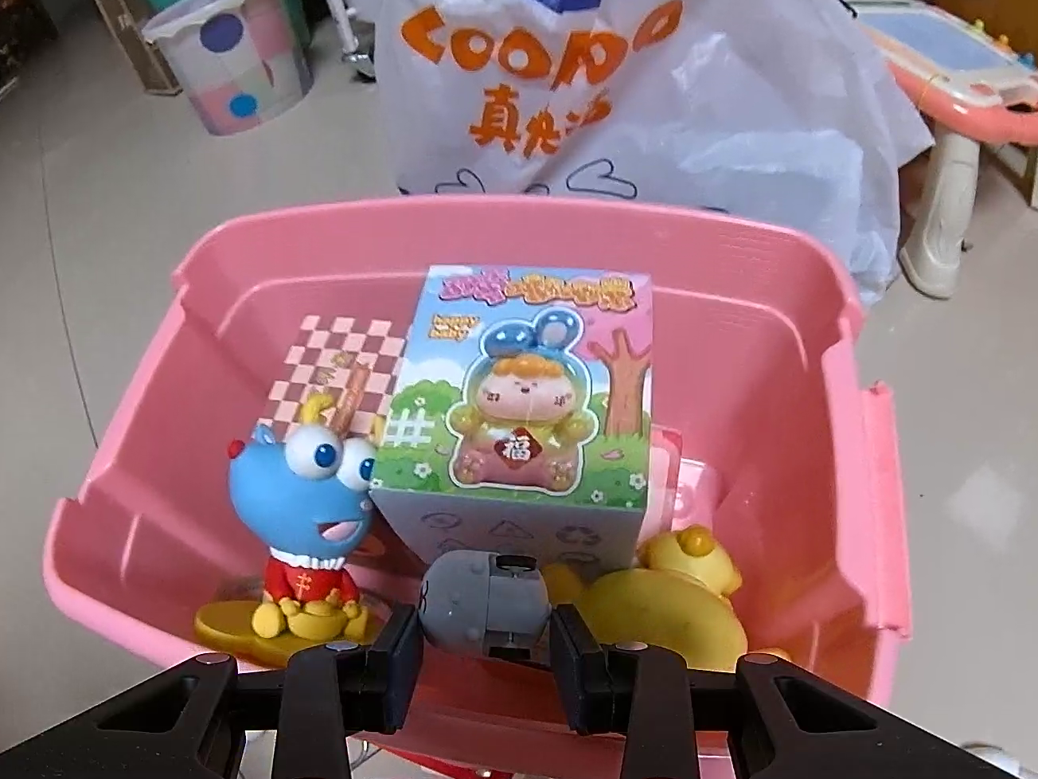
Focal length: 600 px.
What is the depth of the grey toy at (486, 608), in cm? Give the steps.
Actual size ≈ 2.4 cm
Opposite edges: (481, 655), (493, 553)
Size in pixels = √((493 − 481)² + (655 − 553)²) = 103 px
Distance = focal length × actual size / size in pixels = 600 × 2.4 / 103 = 14.0 cm
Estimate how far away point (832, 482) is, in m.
0.15
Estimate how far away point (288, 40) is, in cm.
54.7
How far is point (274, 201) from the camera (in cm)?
50.8
